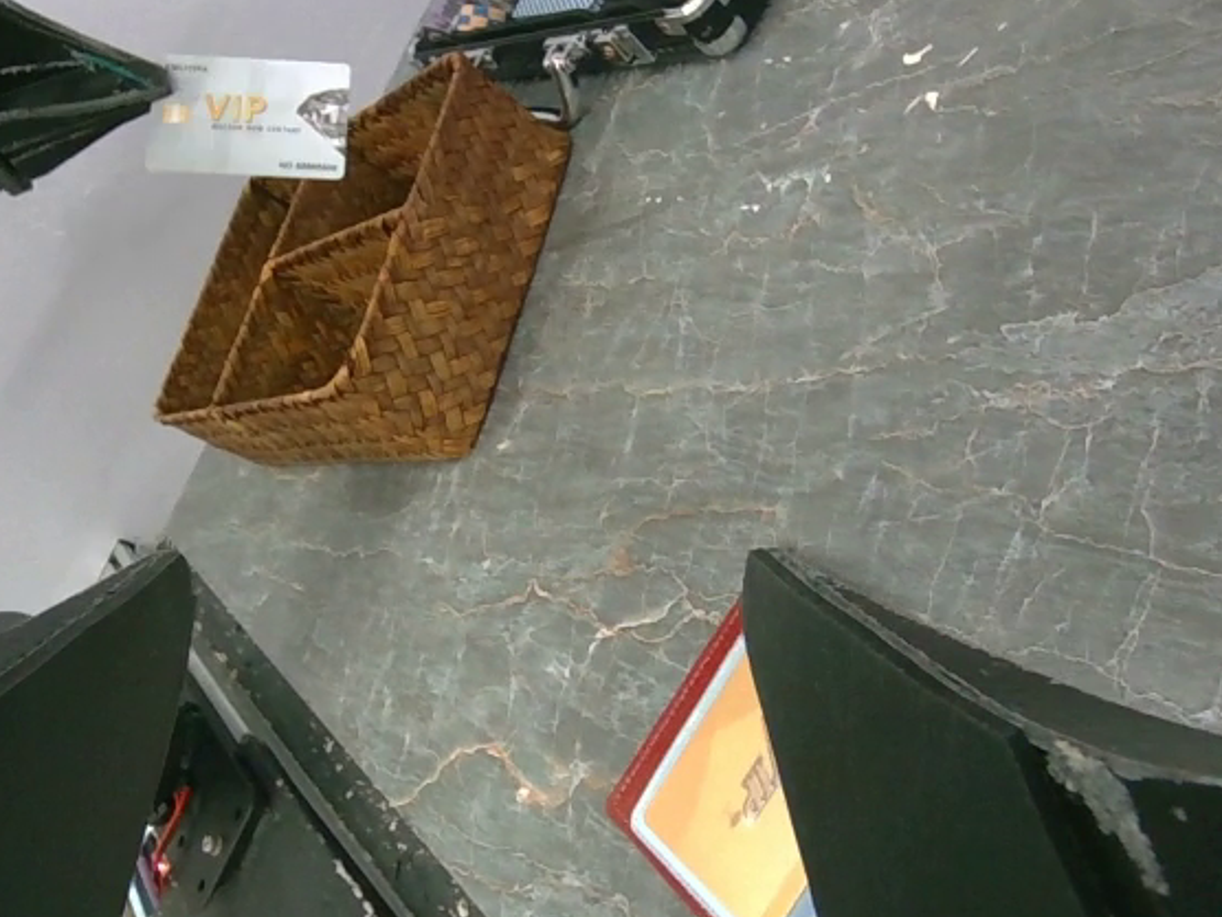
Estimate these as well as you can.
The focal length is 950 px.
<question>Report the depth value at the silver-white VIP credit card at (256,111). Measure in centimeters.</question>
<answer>41</answer>
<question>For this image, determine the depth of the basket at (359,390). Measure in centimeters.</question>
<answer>42</answer>
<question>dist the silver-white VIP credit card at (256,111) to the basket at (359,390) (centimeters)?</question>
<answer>13</answer>
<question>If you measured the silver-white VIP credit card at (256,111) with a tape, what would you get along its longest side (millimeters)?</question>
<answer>83</answer>
